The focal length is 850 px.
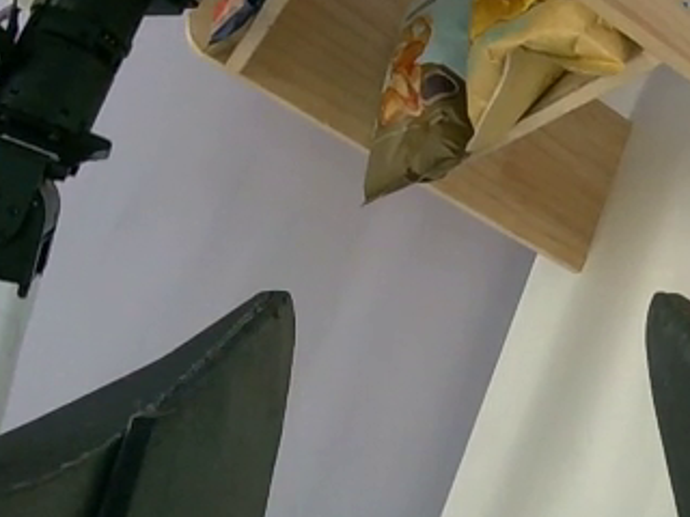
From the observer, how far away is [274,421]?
0.466ft

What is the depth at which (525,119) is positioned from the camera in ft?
2.111

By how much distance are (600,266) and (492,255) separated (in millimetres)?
199

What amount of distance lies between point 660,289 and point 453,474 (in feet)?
1.210

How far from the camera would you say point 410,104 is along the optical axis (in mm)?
749

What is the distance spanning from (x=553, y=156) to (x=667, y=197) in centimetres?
14.6

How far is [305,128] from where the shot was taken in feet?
3.254

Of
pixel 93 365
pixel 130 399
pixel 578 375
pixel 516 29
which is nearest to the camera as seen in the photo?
pixel 130 399

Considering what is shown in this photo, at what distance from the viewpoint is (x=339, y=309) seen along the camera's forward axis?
976 millimetres

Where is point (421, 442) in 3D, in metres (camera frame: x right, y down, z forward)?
(0.091, 0.212, 0.988)

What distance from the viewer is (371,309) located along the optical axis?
3.243 ft

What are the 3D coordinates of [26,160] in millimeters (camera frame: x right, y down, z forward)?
(-176, -56, 502)

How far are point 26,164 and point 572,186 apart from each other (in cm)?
59.2

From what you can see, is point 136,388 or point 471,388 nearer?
point 136,388

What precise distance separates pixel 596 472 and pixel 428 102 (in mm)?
349

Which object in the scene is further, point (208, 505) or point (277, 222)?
point (277, 222)

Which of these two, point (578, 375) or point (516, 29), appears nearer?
point (516, 29)

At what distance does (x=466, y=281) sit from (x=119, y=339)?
39.9 cm

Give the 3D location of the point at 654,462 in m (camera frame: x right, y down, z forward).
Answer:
(0.241, 0.160, 0.641)

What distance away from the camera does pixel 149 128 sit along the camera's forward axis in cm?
93.7

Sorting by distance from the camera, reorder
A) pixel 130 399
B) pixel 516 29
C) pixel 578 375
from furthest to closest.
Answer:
1. pixel 578 375
2. pixel 516 29
3. pixel 130 399

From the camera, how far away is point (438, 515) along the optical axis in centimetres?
98.2

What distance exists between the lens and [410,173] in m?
0.750
